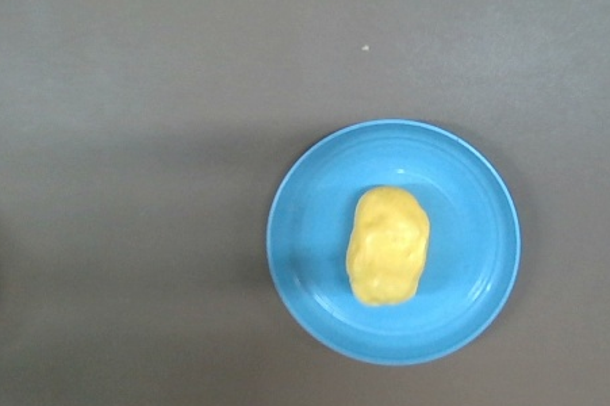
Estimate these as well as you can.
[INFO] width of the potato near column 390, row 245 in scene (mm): 57
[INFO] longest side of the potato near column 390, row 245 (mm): 88
